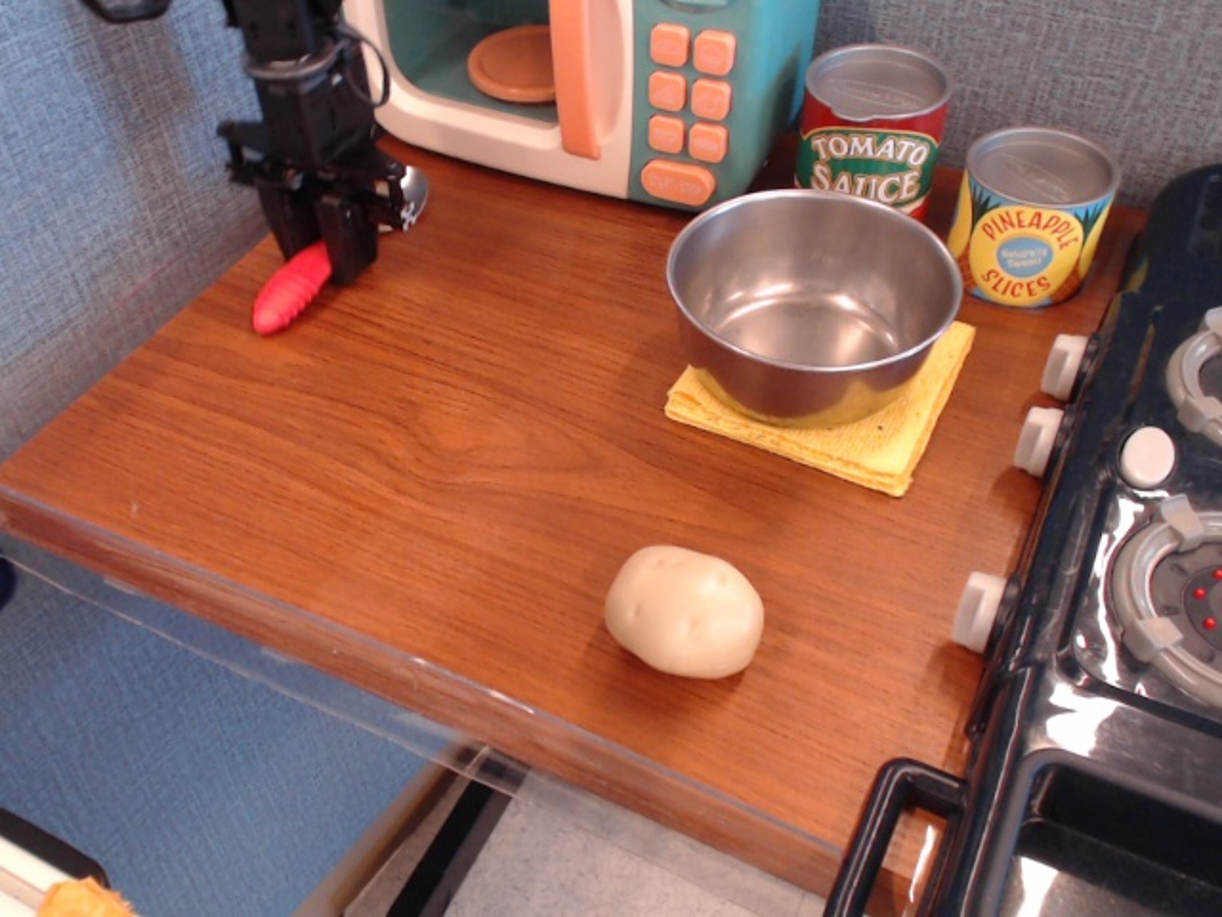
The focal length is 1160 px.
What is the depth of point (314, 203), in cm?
54.2
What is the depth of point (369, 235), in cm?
55.9
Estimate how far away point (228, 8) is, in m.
0.478
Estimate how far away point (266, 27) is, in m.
0.477
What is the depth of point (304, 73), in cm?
48.4
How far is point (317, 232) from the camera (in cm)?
57.1
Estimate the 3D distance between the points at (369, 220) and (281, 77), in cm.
7.4
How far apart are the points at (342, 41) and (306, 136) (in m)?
0.045
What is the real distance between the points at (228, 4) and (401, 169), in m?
0.094
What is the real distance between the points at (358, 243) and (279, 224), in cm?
3.7
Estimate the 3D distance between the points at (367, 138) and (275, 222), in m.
0.061
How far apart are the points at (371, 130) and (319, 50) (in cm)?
5.0
